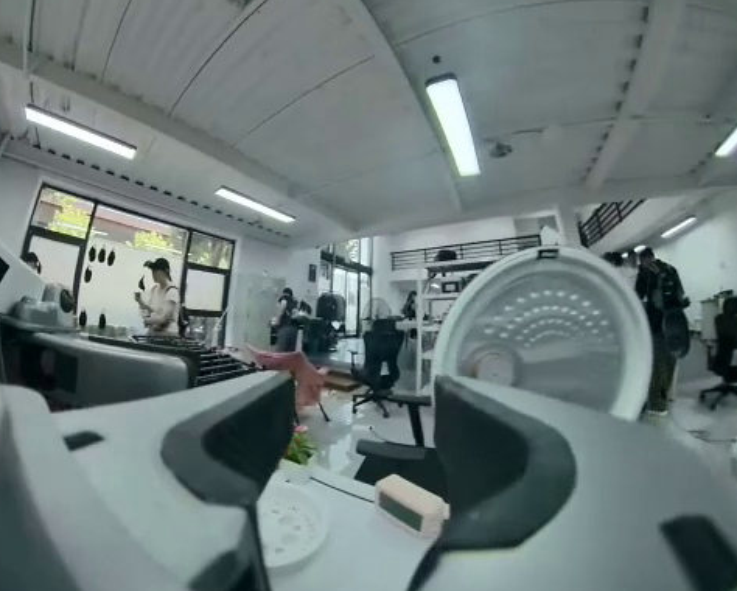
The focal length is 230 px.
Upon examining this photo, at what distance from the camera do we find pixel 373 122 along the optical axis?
1.755m

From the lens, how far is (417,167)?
2447 mm

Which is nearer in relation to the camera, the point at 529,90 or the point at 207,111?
the point at 529,90

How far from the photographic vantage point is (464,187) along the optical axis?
284.8 cm

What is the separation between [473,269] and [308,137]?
8.495 ft

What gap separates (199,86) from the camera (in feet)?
3.789

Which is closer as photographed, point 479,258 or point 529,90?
point 529,90

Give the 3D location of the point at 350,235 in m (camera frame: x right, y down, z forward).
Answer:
(-0.337, -1.116, 4.272)

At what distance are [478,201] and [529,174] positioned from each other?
34.48 inches

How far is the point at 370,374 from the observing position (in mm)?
2700

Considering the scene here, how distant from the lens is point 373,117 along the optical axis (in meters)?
1.700

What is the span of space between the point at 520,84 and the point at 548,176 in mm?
1677

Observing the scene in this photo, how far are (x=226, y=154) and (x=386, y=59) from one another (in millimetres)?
1908

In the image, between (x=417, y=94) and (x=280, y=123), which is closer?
(x=417, y=94)

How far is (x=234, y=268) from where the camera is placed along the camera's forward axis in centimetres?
406.8

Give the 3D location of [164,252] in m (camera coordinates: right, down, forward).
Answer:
(-3.333, -0.605, 3.041)

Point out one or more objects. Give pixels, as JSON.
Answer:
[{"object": "tray", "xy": [289, 528]}]

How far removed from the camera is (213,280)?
12.584 ft
